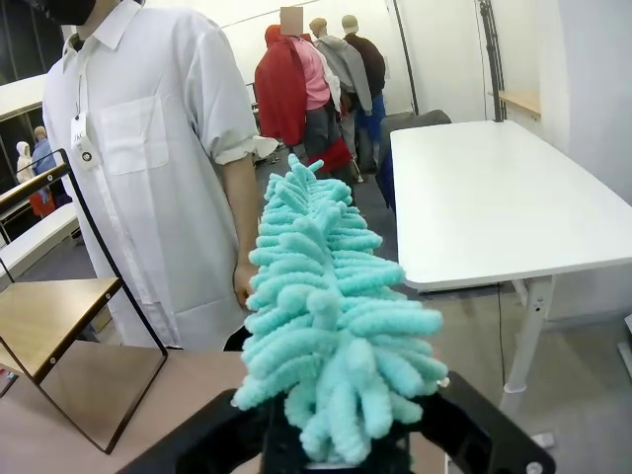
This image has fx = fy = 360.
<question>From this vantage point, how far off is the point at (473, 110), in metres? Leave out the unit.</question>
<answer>3.20</answer>
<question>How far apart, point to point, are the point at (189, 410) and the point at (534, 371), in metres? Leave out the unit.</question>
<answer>1.33</answer>
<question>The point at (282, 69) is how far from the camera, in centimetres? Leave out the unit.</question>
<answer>202</answer>
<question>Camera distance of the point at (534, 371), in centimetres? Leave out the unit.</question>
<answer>119</answer>
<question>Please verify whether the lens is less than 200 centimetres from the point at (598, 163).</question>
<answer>Yes</answer>
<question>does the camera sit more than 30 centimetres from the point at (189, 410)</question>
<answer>Yes</answer>
